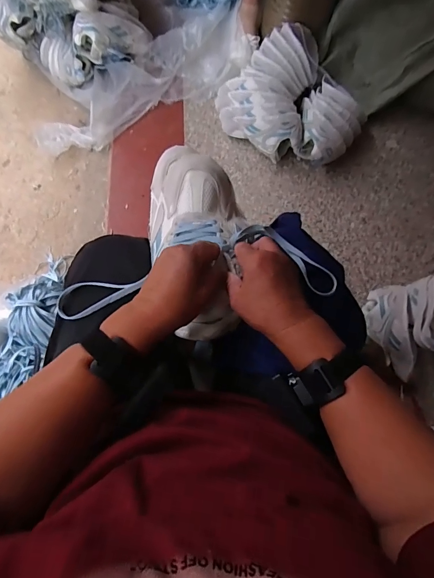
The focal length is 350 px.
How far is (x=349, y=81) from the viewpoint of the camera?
1087 mm

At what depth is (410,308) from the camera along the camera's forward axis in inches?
30.81

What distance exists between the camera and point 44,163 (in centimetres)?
105.1

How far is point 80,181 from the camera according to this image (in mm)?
1018

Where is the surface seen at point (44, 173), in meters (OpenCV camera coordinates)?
(-0.515, -0.346, 1.041)

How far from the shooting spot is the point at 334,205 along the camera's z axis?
0.983 m

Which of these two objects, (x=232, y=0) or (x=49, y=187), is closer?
(x=49, y=187)

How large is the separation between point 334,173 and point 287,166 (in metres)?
0.139

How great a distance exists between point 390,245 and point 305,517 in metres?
0.872

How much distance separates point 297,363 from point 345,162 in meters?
0.871

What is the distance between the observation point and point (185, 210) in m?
0.445

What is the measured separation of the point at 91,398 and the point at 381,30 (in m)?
1.260

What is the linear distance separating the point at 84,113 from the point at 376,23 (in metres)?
0.913

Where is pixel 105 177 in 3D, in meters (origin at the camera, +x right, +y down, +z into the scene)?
(-0.323, -0.323, 1.007)

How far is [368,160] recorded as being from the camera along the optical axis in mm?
1032

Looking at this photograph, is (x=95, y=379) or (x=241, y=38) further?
(x=241, y=38)

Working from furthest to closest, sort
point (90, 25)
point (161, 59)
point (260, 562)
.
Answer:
1. point (161, 59)
2. point (90, 25)
3. point (260, 562)

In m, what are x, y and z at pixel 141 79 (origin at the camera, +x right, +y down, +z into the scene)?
(-0.226, -0.631, 1.045)

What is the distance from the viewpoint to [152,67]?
107.9 centimetres

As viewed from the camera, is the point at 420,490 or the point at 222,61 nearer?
the point at 420,490

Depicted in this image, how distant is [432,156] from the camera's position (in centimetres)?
104.7

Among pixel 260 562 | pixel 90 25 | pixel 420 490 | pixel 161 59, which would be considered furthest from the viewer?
pixel 161 59

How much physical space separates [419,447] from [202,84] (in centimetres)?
115.4
